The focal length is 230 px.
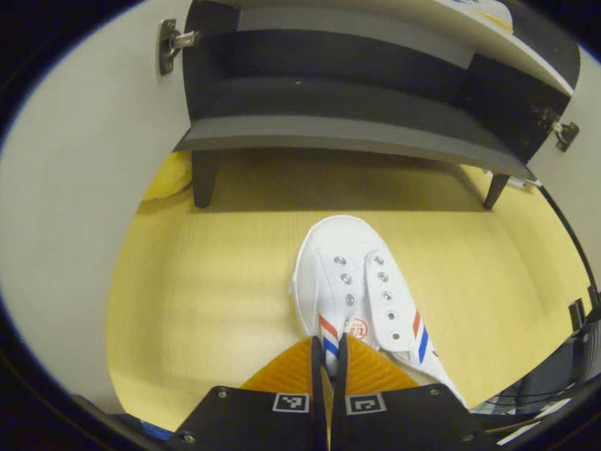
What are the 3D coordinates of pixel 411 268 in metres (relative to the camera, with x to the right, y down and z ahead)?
(0.121, 0.054, 0.224)

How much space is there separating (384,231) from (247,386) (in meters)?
0.23

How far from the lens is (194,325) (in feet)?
0.58

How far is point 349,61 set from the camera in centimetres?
29.7

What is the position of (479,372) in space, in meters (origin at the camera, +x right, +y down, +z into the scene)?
(0.191, 0.188, 0.139)

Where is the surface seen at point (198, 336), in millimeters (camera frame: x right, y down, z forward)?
(-96, 114, 170)

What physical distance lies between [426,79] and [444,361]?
20.65 inches

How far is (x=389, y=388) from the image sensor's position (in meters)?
0.07

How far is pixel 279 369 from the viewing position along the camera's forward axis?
0.301 ft

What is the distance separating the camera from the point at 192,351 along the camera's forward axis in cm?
16.1

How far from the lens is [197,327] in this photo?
175 mm

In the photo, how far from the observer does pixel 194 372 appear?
14.9cm

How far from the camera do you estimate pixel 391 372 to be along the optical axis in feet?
0.27

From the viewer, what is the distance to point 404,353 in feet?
0.39
